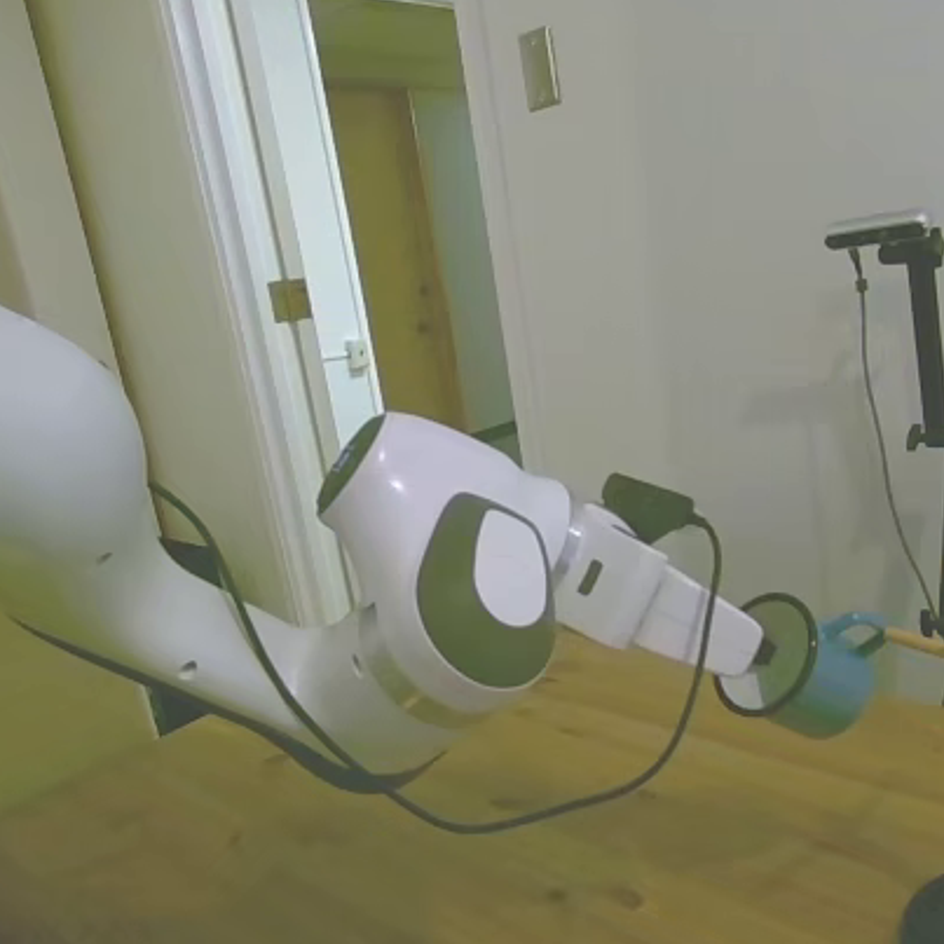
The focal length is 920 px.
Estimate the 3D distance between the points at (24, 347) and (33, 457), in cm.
4.7
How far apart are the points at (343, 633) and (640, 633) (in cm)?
16.8
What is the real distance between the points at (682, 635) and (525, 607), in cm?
11.1
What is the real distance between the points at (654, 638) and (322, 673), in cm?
18.8
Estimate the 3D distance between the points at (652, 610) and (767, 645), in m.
0.178
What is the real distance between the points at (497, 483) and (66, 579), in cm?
22.4
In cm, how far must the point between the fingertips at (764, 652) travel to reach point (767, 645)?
1.3
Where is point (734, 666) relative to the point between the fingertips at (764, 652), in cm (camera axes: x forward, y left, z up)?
-14.1, 4.6, 1.5
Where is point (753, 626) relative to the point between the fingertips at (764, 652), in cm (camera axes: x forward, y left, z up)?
-14.0, 3.5, 3.9
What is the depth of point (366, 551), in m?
0.485
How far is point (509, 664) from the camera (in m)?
0.458
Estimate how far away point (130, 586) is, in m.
0.433
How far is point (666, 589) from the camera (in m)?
0.538
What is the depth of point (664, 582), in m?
0.540
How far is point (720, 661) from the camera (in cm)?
54.7
